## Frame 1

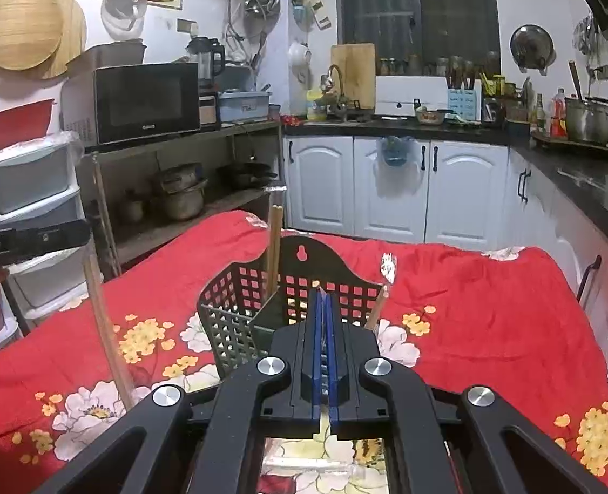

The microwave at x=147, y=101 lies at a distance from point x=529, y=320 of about 119.2 centimetres.
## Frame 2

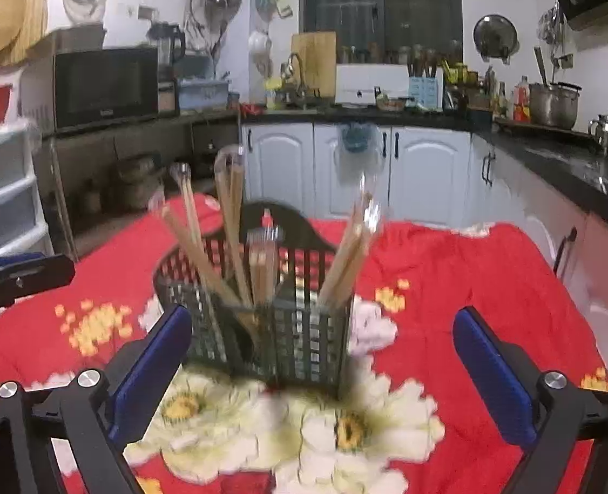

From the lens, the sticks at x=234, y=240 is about 30.3 centimetres away.
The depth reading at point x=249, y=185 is 193.7 centimetres.
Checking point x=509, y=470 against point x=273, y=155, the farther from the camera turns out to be point x=273, y=155.
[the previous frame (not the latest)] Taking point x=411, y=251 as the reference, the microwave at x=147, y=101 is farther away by 34.0 centimetres.
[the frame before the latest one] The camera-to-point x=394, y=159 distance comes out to 157.0 centimetres.
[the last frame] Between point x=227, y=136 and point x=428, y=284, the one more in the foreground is point x=428, y=284.
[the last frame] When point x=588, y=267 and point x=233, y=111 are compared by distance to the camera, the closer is point x=588, y=267.
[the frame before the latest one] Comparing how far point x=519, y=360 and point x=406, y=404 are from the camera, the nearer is point x=406, y=404.
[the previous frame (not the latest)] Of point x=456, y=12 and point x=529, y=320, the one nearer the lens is point x=529, y=320.
